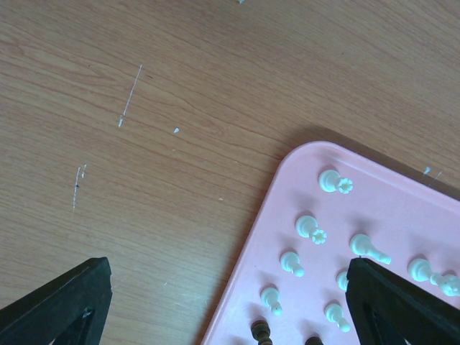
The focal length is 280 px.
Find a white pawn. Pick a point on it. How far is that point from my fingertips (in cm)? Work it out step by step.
Where the fingertips would meet: at (229, 275), depth ≈ 9.5 cm
White pawn: at (290, 260), depth ≈ 22.3 cm
Ahead = object depth - fingertip depth = 22.3 - 9.5 = 12.8 cm
Right of the fingertips ≈ 4.9 cm
Down from the fingertips ≈ 3.5 cm
Straight-line distance = sqrt(ahead^2 + right^2 + down^2) = sqrt(12.8^2 + 4.9^2 + 3.5^2) = 14.1 cm
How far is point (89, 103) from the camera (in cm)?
20.0
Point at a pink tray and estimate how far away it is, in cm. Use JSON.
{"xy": [411, 221], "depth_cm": 24.0}
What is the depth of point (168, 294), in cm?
22.5
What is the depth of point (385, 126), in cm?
22.9
